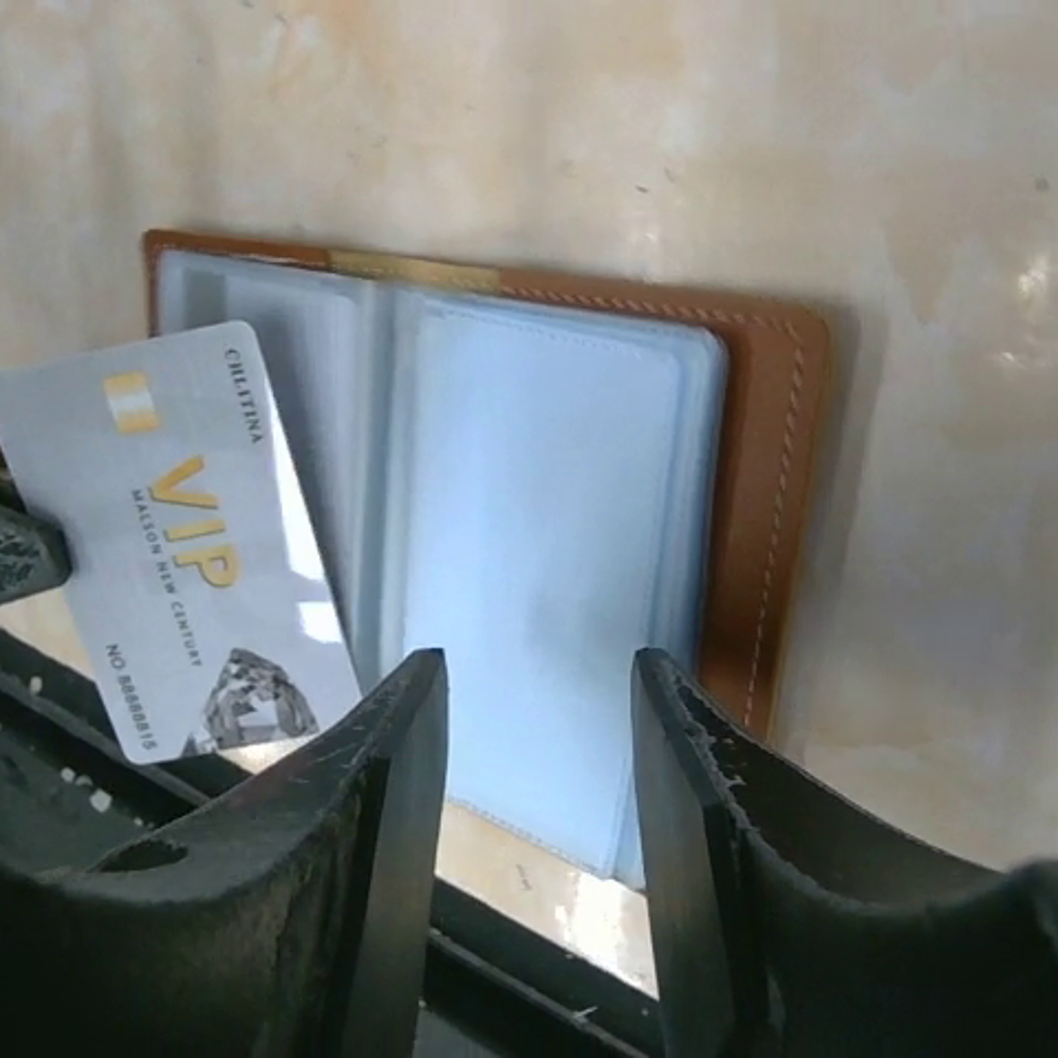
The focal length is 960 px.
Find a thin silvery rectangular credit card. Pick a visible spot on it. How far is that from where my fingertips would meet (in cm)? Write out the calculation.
Where the fingertips would meet: pixel (539, 667), depth ≈ 14.9 cm
Thin silvery rectangular credit card: pixel (139, 435), depth ≈ 18.2 cm
Ahead = object depth - fingertip depth = 18.2 - 14.9 = 3.3 cm
Right of the fingertips ≈ -7.8 cm
Down from the fingertips ≈ -4.0 cm
Distance = sqrt(ahead^2 + right^2 + down^2) = sqrt(3.3^2 + (-7.8)^2 + (-4.0)^2) = 9.4 cm
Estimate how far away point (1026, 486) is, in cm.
12.6
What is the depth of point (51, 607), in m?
0.284
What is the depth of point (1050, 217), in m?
0.118
